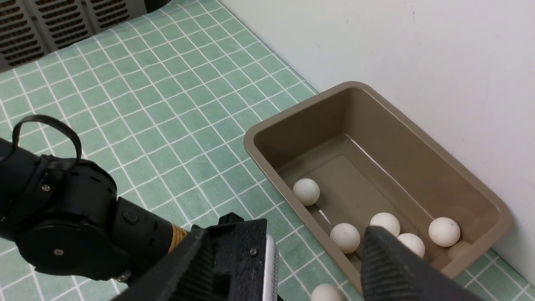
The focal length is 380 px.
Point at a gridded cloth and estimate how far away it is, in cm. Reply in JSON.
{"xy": [160, 88], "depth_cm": 69.3}
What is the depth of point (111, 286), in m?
0.478
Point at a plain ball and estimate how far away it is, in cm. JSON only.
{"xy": [344, 234], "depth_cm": 49.8}
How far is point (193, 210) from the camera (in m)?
0.550
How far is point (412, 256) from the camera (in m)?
0.094
